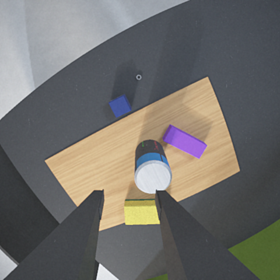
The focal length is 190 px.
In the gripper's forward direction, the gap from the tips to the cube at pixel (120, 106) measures 10.4 in.
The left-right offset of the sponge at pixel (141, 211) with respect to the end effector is 1.2 in right.
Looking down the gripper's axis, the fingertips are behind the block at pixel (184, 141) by 10.5 in.
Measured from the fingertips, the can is 7.4 in away.
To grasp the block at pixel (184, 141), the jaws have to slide right.
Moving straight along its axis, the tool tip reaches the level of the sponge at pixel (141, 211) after 10.4 in.
